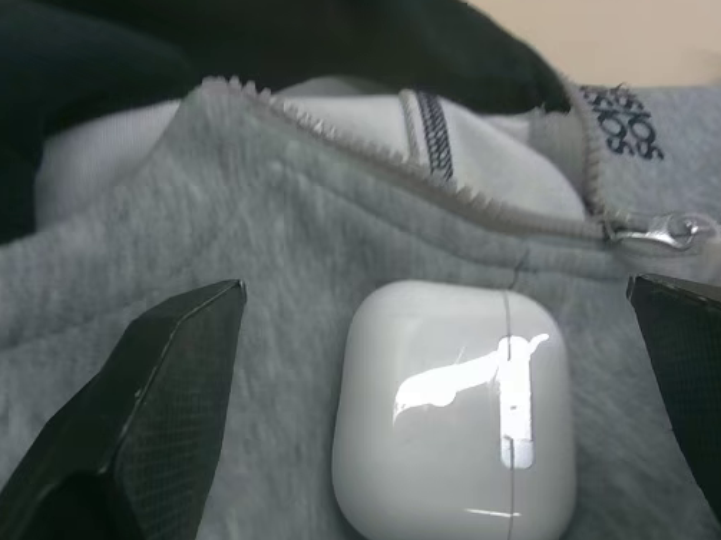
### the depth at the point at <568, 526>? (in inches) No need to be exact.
roughly 4 inches

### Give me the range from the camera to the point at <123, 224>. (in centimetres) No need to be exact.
roughly 10 centimetres

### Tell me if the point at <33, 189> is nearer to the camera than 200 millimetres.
yes

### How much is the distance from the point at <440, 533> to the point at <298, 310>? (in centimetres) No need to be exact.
roughly 5 centimetres

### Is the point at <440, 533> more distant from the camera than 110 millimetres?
no

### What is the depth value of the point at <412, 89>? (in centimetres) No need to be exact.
roughly 15 centimetres

